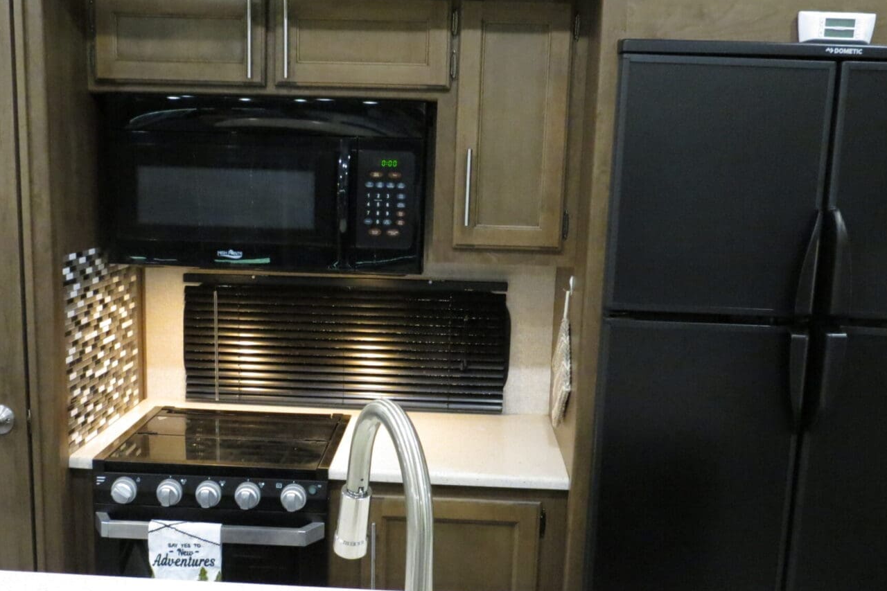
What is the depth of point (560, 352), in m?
2.416
